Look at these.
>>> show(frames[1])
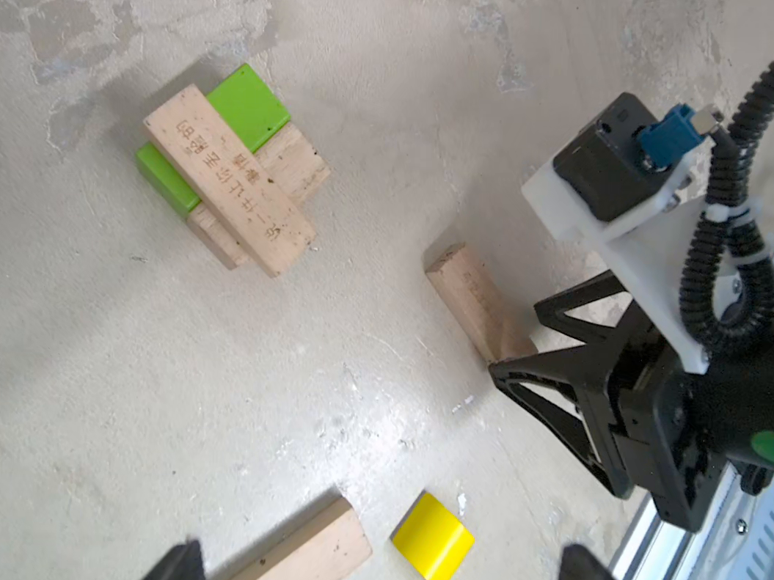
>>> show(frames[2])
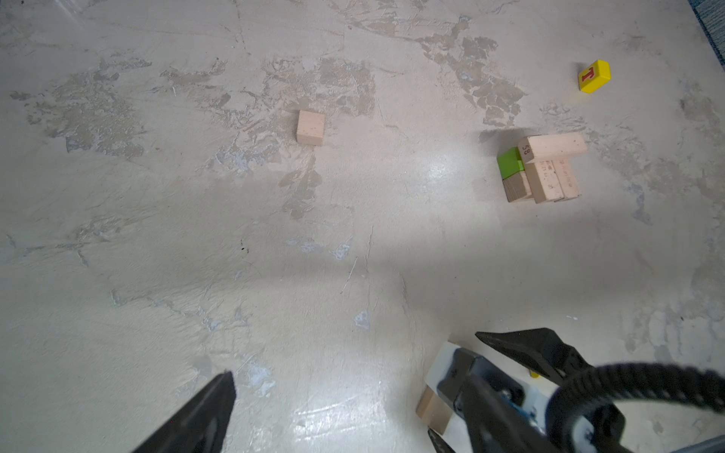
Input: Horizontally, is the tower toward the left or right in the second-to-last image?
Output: Left
